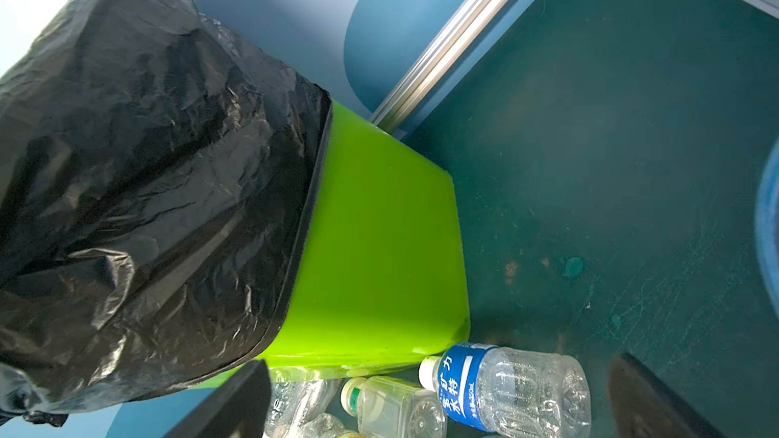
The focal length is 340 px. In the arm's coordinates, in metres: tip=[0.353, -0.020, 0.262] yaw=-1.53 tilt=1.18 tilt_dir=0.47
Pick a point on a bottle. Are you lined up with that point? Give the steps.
Bottle: pixel (518, 394)
Going straight down, the gripper lands at: (671, 385)
Offset right in the picture ~ -0.090 m
Offset up in the picture ~ -0.003 m
Picture right, in the arm's axes = (cos(yaw), sin(yaw)) = (cos(-1.53), sin(-1.53)) = (0.041, -0.999)
Picture up, in the arm's axes = (-sin(yaw), cos(yaw)) = (0.999, 0.041)
Move = offset right * picture right + offset up * picture up = -0.090 * (0.041, -0.999) + (-0.003) * (0.999, 0.041) = (-0.007, 0.090) m
New position = tip + move = (0.353, -0.020) + (-0.007, 0.090) = (0.346, 0.070) m
Distance to move = sqrt((-0.007)**2 + 0.090**2) = 0.090 m
Lined up (within 0.02 m)? 0.090 >= 0.02, so no
